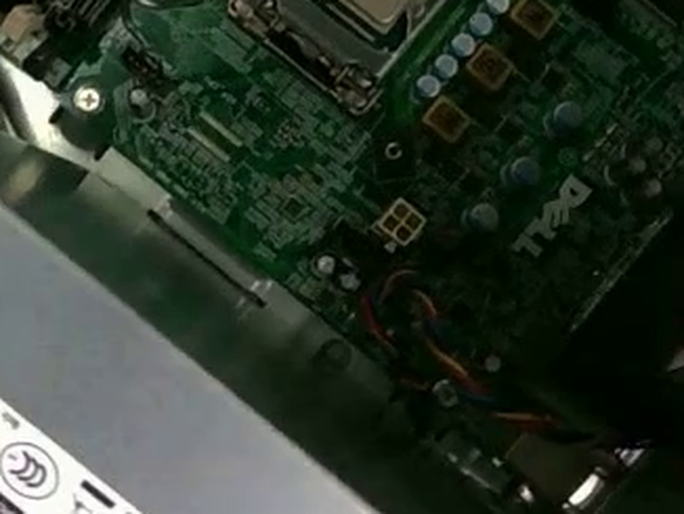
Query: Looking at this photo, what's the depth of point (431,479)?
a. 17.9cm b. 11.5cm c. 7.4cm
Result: a. 17.9cm
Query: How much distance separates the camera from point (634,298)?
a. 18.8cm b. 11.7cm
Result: a. 18.8cm
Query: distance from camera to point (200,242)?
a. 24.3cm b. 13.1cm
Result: a. 24.3cm
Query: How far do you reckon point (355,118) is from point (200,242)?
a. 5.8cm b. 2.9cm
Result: a. 5.8cm
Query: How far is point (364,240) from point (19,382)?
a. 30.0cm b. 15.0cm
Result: b. 15.0cm
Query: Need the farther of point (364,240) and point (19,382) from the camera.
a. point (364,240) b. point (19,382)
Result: a. point (364,240)
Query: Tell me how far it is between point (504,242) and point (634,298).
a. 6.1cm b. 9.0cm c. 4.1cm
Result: a. 6.1cm
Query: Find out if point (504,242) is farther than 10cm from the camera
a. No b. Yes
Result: b. Yes
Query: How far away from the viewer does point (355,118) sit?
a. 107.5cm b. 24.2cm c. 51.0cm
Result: b. 24.2cm
